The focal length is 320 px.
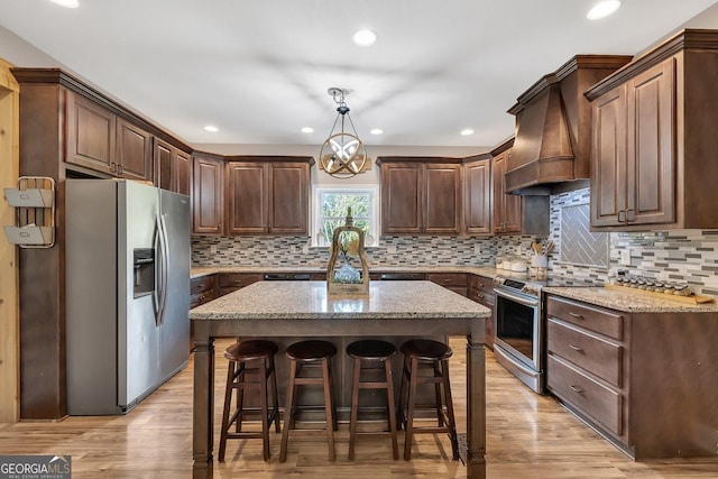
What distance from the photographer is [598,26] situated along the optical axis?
217cm

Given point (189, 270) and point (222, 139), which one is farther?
point (222, 139)

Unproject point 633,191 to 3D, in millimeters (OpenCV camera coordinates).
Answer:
(1852, -326, 2162)

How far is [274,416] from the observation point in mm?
2148

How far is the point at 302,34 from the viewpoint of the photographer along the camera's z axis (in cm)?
224

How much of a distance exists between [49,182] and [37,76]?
0.74 metres

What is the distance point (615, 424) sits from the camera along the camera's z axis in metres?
2.00

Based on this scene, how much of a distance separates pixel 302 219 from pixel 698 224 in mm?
3897

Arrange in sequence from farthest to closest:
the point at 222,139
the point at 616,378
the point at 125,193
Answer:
the point at 222,139 → the point at 125,193 → the point at 616,378

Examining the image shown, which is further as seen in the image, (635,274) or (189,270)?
(189,270)

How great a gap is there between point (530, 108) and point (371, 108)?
1538 mm

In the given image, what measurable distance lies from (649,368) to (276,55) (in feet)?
10.8

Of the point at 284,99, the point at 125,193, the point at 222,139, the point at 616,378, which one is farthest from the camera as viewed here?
the point at 222,139

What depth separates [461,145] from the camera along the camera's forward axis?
16.2ft

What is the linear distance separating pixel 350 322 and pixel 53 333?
7.39 feet

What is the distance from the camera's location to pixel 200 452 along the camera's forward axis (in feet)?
5.46

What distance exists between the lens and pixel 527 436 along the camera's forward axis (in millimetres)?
2184

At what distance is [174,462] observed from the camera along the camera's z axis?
6.33ft

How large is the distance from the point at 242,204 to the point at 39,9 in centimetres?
272

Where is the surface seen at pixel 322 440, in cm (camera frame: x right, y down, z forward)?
(-24, 133, 212)

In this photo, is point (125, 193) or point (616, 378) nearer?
point (616, 378)

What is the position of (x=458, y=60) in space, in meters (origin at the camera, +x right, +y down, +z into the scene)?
(0.79, -1.43, 2.56)

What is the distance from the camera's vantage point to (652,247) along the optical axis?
2432 millimetres
